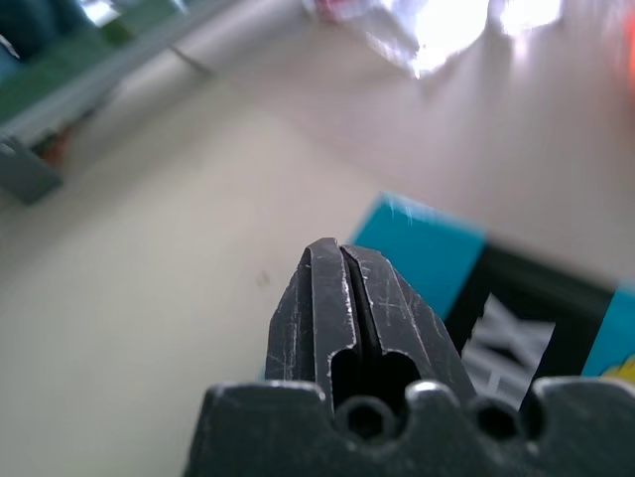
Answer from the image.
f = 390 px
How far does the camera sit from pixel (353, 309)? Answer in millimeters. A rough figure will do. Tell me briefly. Depth: 69 mm.
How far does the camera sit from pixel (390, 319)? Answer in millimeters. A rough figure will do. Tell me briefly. Depth: 67 mm.
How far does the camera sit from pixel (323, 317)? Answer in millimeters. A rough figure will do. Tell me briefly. Depth: 66 mm.
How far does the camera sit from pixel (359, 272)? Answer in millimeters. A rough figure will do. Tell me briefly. Depth: 78 mm.
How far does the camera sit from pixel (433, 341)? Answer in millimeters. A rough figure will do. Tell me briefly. Depth: 65 mm.
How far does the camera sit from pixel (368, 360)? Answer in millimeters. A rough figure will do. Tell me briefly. Depth: 64 mm.
